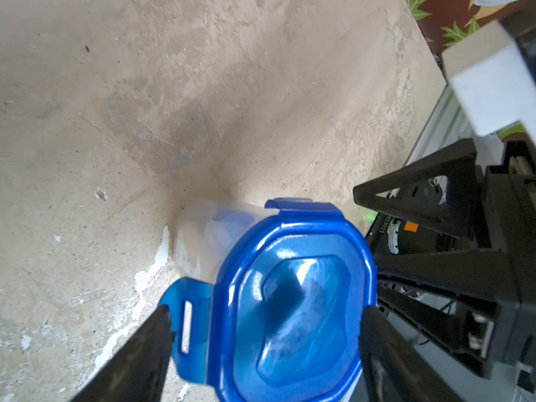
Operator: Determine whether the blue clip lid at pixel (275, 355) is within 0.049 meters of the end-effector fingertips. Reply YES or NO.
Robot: YES
